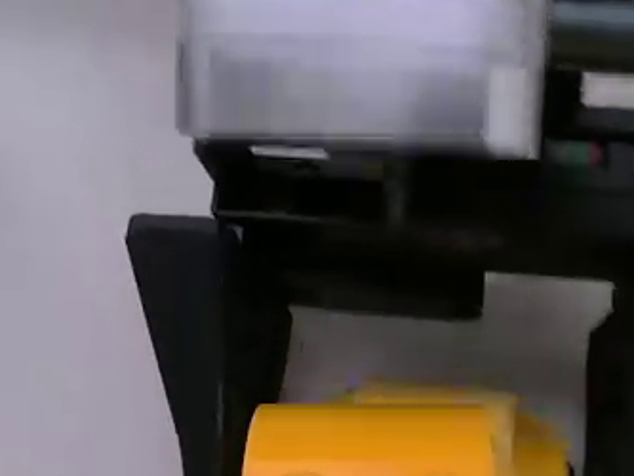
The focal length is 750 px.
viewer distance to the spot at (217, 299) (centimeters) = 14.4
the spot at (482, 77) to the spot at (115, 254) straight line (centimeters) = 18.0
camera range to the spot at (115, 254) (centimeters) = 24.0
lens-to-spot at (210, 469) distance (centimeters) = 14.3
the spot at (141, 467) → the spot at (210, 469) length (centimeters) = 5.0
